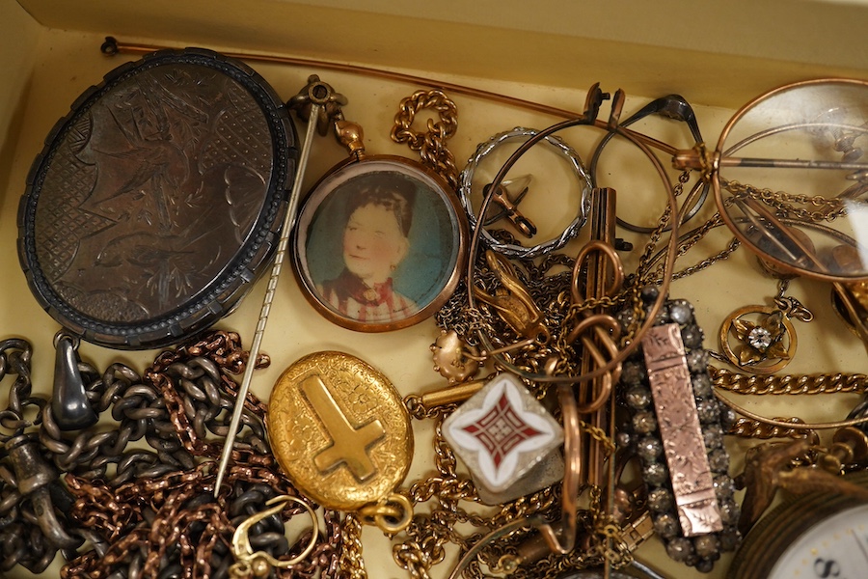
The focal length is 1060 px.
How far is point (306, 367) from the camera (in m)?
0.192
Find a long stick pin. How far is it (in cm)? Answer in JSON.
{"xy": [315, 115], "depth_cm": 19.6}
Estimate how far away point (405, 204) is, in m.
0.196
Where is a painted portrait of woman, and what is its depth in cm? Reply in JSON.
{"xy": [378, 244], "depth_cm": 19.5}
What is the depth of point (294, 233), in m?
0.196
